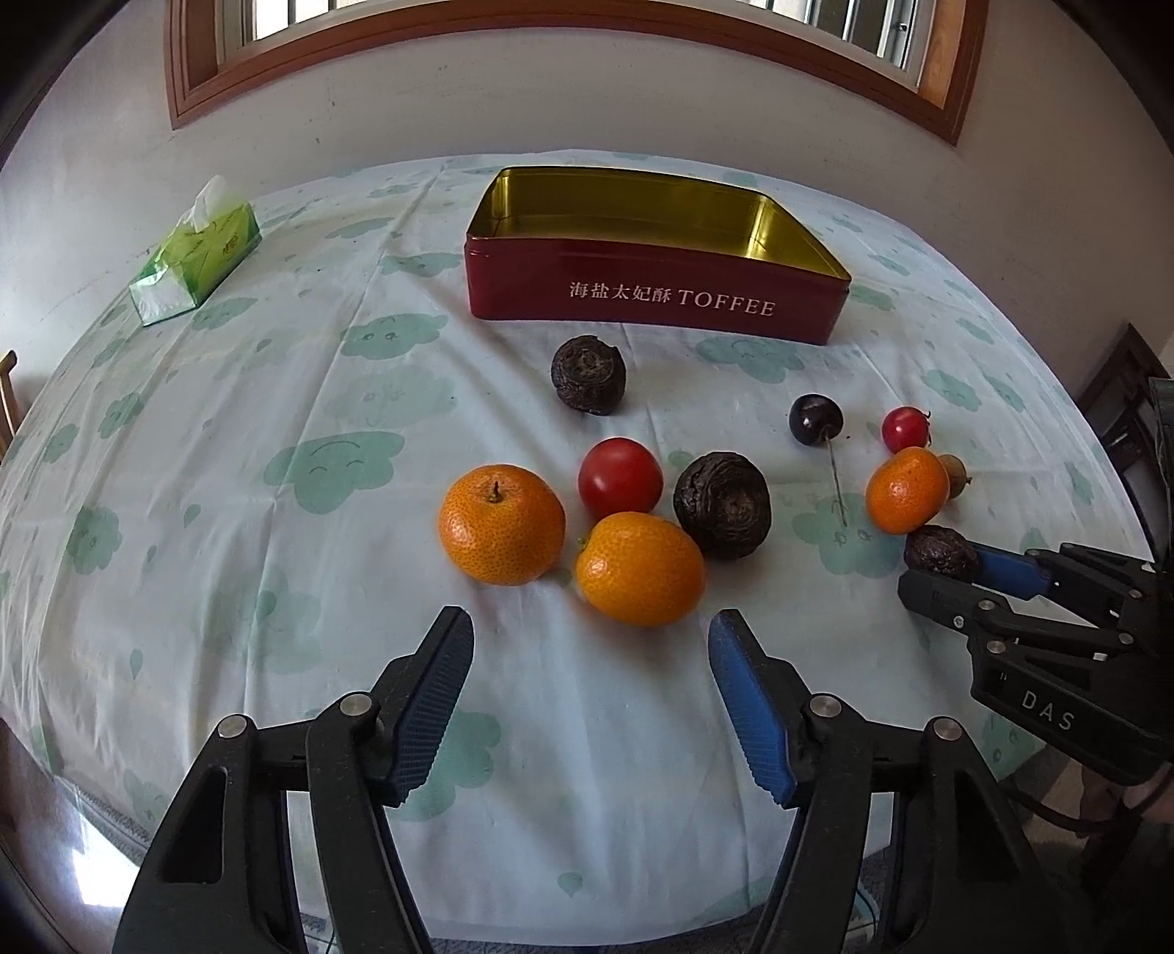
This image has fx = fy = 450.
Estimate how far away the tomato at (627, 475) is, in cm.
16.2
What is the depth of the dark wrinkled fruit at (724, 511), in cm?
16.2
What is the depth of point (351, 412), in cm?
19.6
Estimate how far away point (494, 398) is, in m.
0.206
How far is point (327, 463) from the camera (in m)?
0.178
